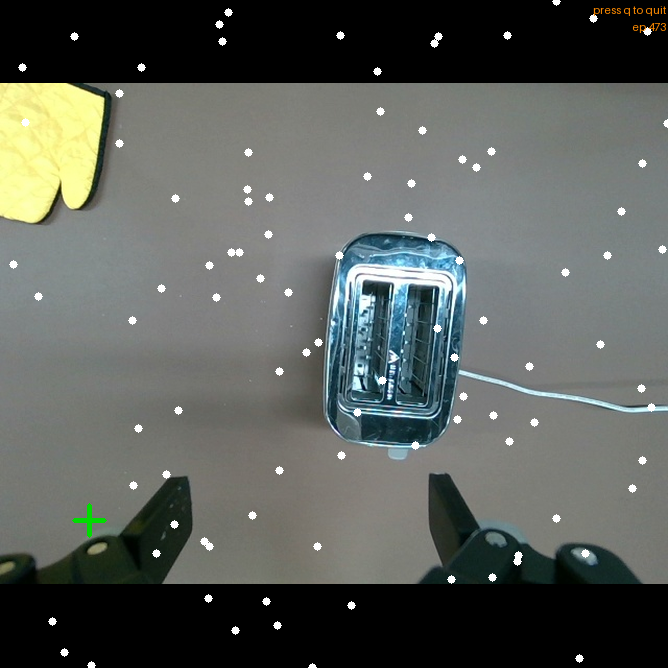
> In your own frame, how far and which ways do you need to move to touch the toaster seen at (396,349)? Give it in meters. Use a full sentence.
The TCP reaches the toaster seen at (396,349) after a tool-frame translation of 0.084 m right, 0.008 m up and 0.306 m forward.
